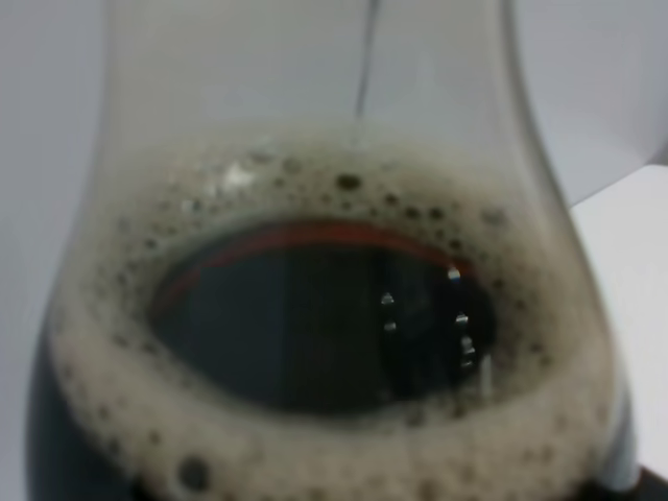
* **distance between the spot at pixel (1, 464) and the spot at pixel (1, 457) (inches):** 0.1
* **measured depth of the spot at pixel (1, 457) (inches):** 9.2
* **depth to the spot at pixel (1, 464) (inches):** 9.2
